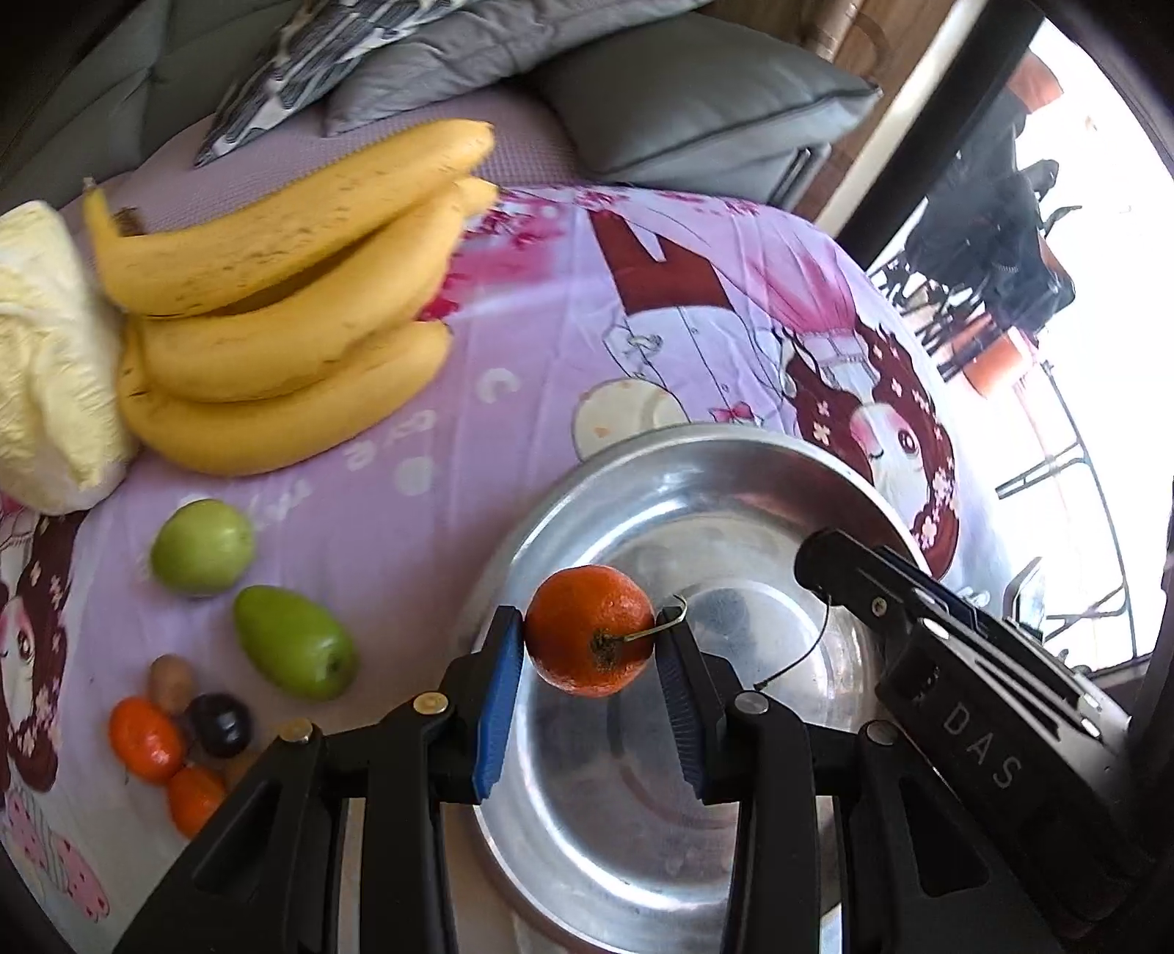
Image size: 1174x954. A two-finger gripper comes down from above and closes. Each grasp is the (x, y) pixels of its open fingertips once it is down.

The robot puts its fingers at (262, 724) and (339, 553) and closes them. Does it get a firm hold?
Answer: Yes

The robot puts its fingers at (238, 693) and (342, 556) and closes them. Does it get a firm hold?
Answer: Yes

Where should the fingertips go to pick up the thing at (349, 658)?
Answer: [[269, 702], [331, 578]]

